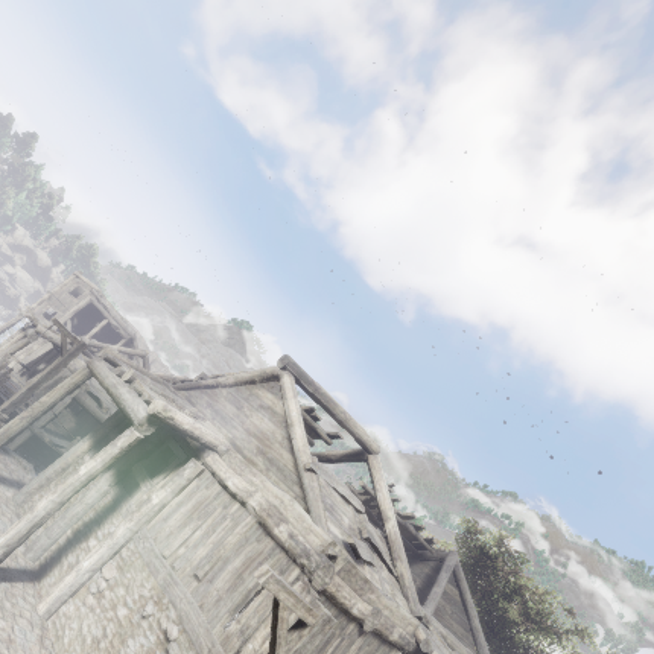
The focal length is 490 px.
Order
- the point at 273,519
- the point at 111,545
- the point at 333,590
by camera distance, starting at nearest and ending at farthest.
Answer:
1. the point at 333,590
2. the point at 273,519
3. the point at 111,545

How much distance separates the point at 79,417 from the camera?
2258 centimetres

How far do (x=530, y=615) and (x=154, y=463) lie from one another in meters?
20.9

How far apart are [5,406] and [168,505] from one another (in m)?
8.10

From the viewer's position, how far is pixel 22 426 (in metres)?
13.3

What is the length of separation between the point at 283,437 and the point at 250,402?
1915mm

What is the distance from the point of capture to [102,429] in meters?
14.8

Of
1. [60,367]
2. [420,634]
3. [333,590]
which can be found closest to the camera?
[333,590]

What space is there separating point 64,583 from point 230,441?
16.9 ft

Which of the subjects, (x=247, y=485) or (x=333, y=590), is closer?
(x=333, y=590)

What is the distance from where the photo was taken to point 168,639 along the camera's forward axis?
29.1 feet

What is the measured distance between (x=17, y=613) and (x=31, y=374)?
21.0 meters

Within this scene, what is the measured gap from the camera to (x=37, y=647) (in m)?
9.15

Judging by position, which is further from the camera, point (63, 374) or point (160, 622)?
point (63, 374)

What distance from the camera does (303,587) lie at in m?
8.60

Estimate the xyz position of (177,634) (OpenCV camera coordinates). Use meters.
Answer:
(-2.98, 6.12, 8.80)

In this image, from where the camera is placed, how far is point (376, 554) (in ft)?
39.1

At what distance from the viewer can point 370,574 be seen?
35.0 ft

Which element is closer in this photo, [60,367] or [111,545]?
[111,545]

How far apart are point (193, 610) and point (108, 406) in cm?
1472

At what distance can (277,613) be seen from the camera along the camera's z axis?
566cm

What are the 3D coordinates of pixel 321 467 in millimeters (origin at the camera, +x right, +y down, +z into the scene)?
(-174, 3330, 11069)

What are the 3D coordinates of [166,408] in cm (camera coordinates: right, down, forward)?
(-385, 198, 1109)
